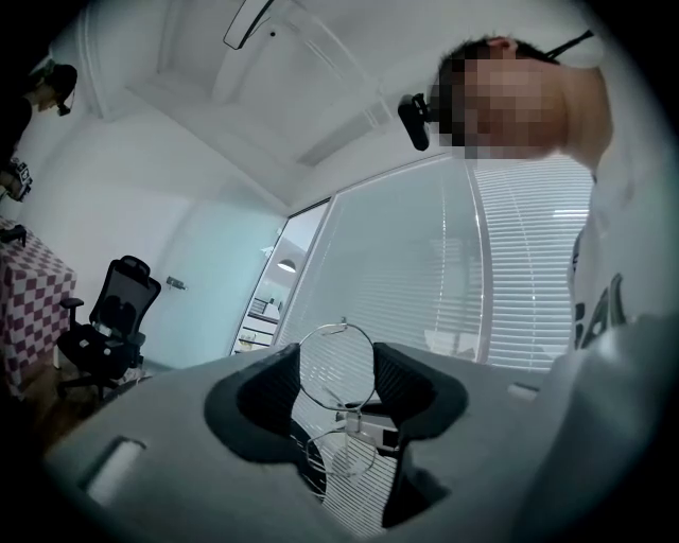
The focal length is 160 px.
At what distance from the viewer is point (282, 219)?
6.997 ft

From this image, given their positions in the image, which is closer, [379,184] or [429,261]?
[429,261]

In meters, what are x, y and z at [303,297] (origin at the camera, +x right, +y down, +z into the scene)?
(-0.247, 0.186, 1.064)

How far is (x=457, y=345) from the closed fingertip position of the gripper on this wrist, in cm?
55.5

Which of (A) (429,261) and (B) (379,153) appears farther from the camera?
(B) (379,153)

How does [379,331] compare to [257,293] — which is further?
[257,293]

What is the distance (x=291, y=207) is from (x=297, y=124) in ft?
4.242

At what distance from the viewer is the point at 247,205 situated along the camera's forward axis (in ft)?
5.850

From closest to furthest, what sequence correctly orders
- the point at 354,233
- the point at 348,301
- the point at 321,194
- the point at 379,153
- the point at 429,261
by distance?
the point at 429,261 < the point at 348,301 < the point at 354,233 < the point at 379,153 < the point at 321,194

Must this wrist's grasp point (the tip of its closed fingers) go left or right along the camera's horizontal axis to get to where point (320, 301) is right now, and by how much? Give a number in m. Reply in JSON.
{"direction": "left", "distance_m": 0.124}

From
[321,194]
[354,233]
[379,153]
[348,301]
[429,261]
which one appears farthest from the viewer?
[321,194]

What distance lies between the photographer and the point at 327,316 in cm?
86.4

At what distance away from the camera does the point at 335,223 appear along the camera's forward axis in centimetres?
123.3

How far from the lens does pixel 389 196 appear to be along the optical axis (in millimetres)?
988

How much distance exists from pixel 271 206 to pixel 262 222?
0.886 feet

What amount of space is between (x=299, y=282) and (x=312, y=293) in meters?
0.192

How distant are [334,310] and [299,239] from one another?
168.5 cm

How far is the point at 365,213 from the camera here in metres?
1.063

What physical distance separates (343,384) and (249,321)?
5.988 ft

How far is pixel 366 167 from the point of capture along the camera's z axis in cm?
136.1

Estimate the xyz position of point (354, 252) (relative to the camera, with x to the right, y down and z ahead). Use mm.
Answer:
(87, -104, 955)

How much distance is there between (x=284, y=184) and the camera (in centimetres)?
218.0

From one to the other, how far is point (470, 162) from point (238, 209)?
227.0cm

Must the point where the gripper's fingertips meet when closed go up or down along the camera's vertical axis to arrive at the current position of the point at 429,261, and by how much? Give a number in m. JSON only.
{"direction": "up", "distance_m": 0.091}

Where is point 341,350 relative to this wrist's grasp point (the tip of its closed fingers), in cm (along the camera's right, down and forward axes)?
(-0.4, 33.0, 60.5)

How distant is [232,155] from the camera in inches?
63.56

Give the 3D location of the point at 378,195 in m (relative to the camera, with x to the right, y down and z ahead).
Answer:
(0.270, -0.533, 1.069)
